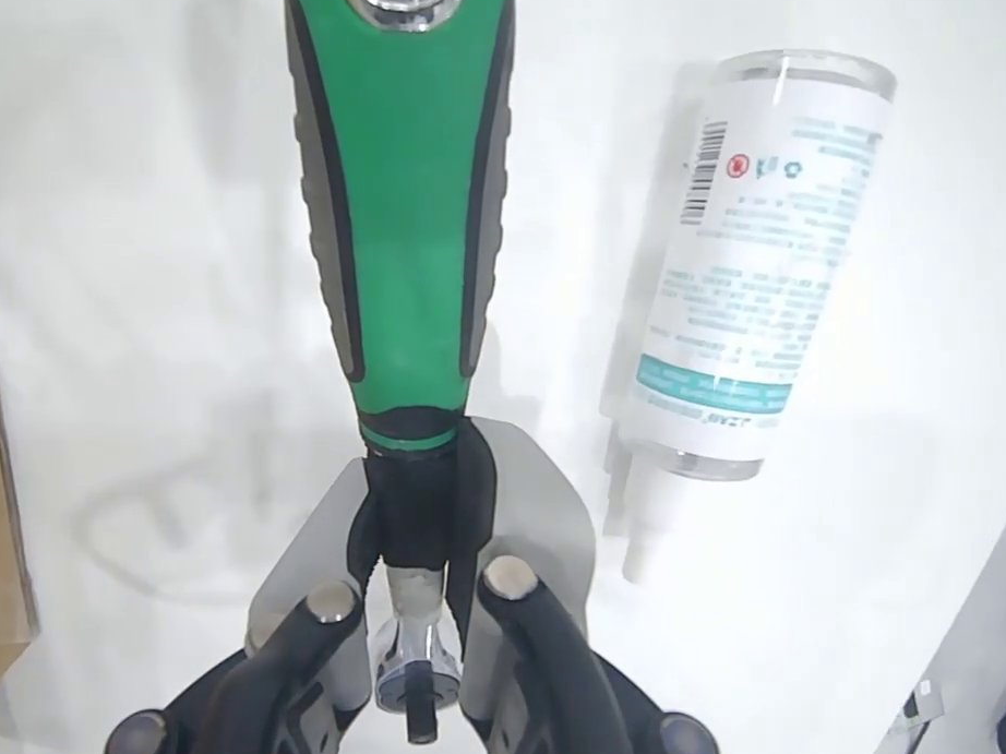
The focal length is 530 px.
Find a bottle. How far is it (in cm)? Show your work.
Pixel: (757, 265)
Edges: (667, 532), (814, 51)
Span in pixels = sqrt((814 - 667)^2 + (532 - 51)^2) = 503 px
Actual span ≈ 11.9 cm
Distance = focal length * actual span / span in pixels = 530 * 11.9 / 503 = 12.5 cm
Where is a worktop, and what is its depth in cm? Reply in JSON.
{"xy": [135, 189], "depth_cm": 14.4}
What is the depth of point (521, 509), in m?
0.100
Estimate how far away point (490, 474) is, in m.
0.105
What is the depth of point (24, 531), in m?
0.192
